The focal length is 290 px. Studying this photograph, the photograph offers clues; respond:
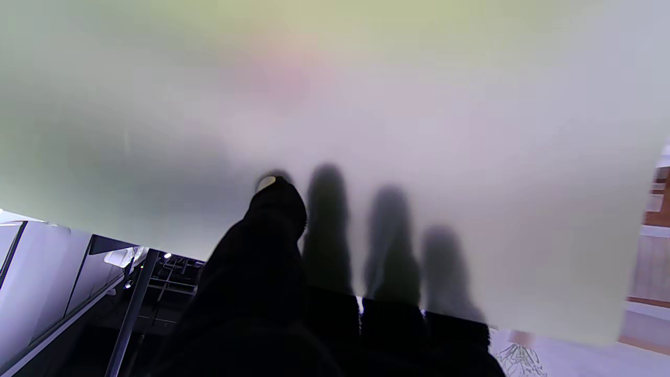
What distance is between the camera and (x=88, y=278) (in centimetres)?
422.2

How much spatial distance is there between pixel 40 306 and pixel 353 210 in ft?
15.86

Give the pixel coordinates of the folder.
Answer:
(366, 105)

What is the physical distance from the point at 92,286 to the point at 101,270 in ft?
0.83

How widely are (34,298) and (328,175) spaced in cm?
465.2

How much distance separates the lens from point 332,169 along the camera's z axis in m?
0.12

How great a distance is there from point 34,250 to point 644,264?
444.9 centimetres

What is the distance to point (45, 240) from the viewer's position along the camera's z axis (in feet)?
10.22

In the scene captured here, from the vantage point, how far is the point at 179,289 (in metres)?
4.74

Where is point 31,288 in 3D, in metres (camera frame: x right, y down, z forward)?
(-3.270, 0.970, 3.082)

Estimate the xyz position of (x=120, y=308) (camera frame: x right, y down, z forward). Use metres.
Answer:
(-3.270, 1.694, 4.440)

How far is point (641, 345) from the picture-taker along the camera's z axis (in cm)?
38.3

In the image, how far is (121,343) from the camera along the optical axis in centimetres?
92.7

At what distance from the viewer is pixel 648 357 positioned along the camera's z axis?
0.37 meters

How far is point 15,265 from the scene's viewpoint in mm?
2767
